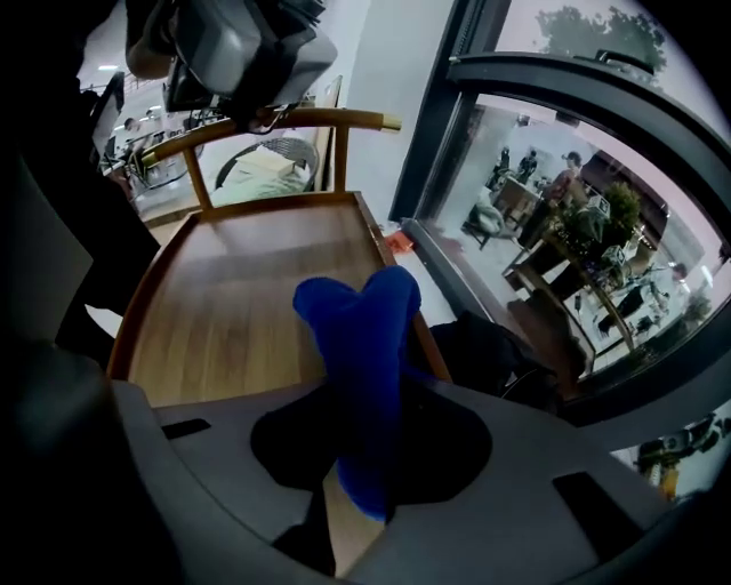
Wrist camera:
In camera coordinates, pixel <316, 211> has a depth of 23.9 cm.
In camera coordinates, the wooden table at <240, 285> has a depth of 14.6 cm.
In camera coordinates, pixel <432, 141> has a depth of 49.9 cm.
